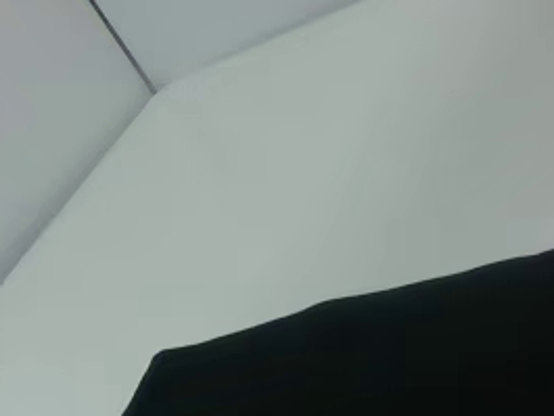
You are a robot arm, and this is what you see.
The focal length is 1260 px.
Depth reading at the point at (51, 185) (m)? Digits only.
1.123
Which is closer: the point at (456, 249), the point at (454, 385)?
point at (454, 385)
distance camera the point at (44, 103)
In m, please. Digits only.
1.133
